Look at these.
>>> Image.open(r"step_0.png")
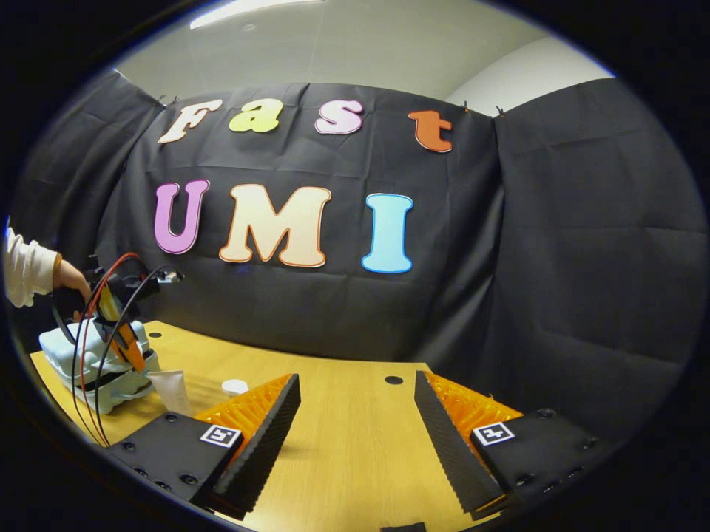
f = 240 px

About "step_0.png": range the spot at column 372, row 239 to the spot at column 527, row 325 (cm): 65
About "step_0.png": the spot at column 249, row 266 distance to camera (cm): 76
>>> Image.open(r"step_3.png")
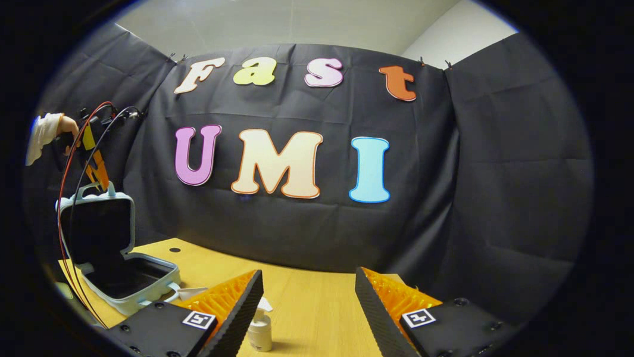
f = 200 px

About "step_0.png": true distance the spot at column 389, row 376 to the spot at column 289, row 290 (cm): 47
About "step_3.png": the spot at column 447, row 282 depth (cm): 61
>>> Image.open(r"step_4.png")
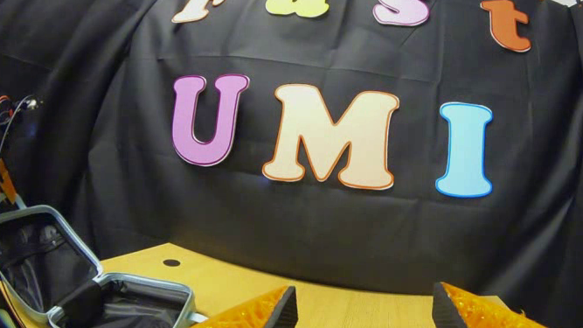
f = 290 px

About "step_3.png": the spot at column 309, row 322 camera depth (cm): 39
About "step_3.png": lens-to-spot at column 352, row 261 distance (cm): 74
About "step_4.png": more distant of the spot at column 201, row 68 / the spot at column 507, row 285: spot at column 201, row 68
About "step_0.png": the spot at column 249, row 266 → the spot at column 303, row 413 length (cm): 56
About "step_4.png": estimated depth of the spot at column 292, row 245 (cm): 81
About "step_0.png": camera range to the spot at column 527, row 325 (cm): 64
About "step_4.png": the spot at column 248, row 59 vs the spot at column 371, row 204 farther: spot at column 248, row 59
